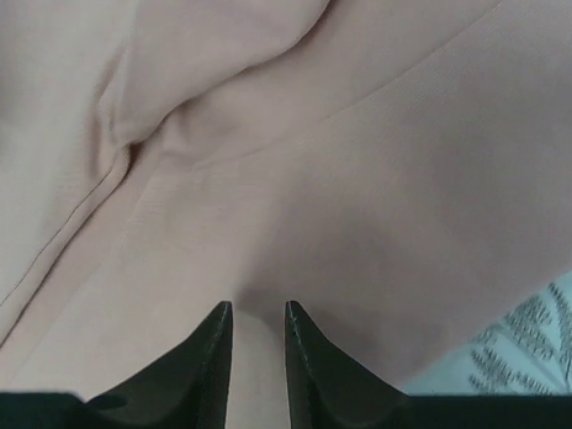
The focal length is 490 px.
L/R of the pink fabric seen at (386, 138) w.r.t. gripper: right
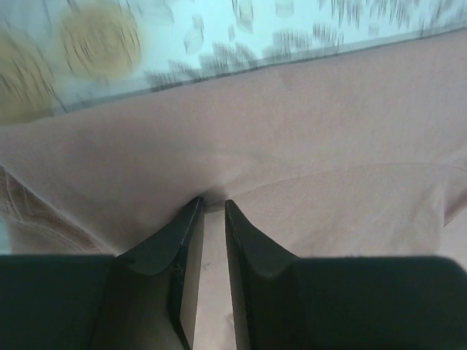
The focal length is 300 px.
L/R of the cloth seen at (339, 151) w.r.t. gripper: right
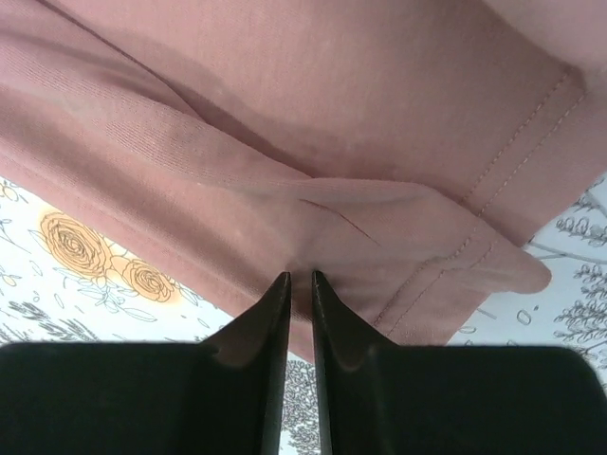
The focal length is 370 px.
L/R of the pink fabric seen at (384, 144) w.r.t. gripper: right
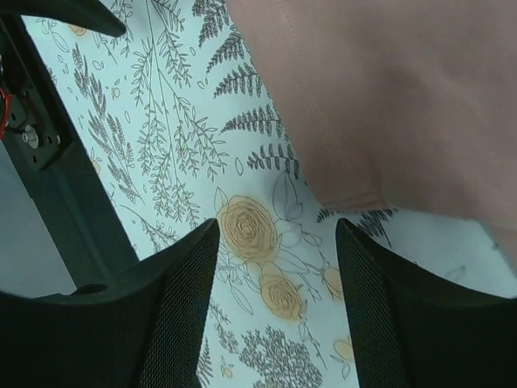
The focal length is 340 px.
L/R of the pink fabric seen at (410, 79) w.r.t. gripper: right
